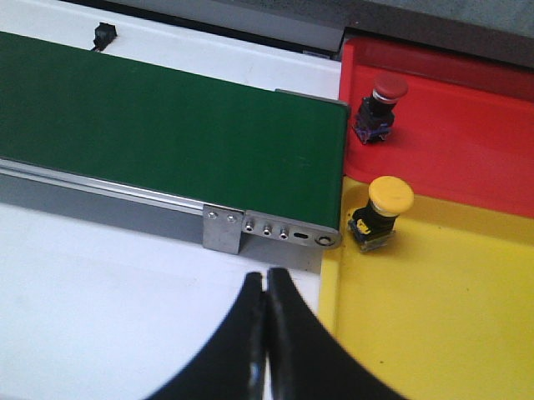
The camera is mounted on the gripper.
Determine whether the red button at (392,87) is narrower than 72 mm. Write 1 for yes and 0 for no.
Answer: 1
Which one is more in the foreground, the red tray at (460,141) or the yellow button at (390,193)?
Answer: the yellow button
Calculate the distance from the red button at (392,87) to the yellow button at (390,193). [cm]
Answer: roughly 14.1 cm
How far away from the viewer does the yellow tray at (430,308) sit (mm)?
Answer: roughly 367 mm
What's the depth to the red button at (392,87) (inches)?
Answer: roughly 16.9 in
